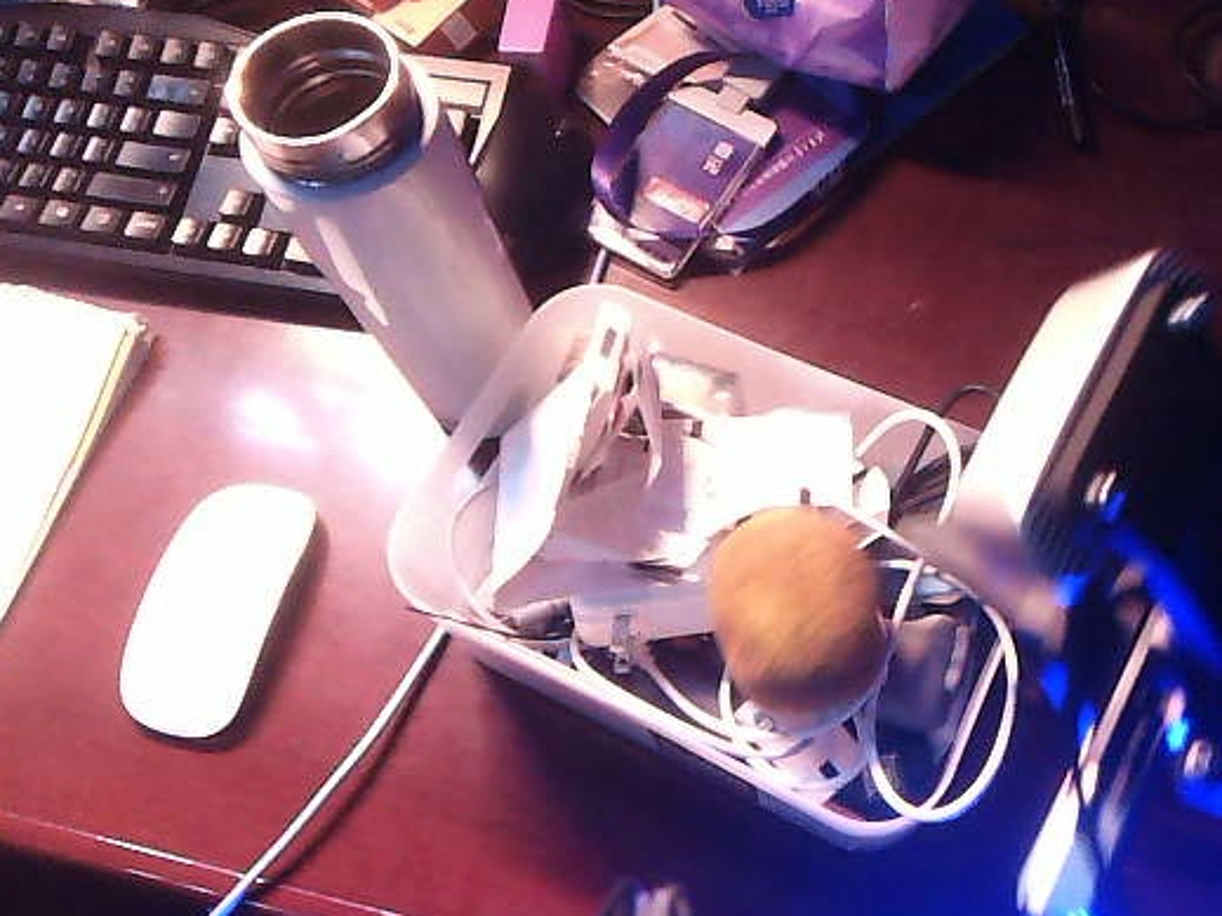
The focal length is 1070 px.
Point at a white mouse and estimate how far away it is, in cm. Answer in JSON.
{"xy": [217, 611], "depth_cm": 47.1}
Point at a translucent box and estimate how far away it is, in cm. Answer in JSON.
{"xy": [453, 545], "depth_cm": 42.1}
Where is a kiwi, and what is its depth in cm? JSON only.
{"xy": [794, 611], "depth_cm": 35.5}
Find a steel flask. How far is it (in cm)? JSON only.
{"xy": [368, 191], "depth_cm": 34.7}
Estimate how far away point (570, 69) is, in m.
0.591
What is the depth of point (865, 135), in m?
0.560
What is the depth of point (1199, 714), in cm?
25.9
